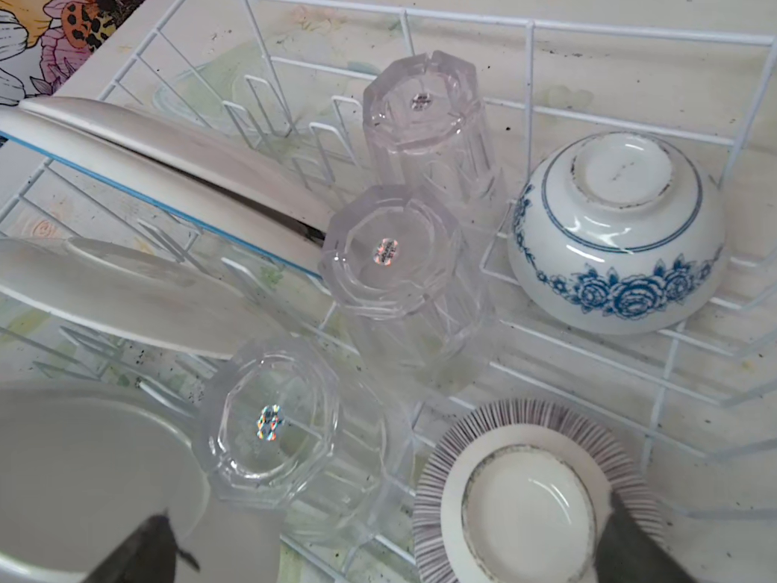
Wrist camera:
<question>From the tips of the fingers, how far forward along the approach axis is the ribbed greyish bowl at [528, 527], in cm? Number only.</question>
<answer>6.2</answer>
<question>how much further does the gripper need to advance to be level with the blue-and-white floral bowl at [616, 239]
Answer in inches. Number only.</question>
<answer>6.2</answer>
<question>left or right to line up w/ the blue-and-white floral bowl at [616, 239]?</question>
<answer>right</answer>
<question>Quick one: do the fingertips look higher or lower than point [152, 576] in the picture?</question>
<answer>higher</answer>
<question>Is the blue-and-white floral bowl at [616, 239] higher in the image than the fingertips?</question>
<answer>yes</answer>
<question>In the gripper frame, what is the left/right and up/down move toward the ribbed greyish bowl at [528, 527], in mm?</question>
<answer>right by 55 / down by 80</answer>
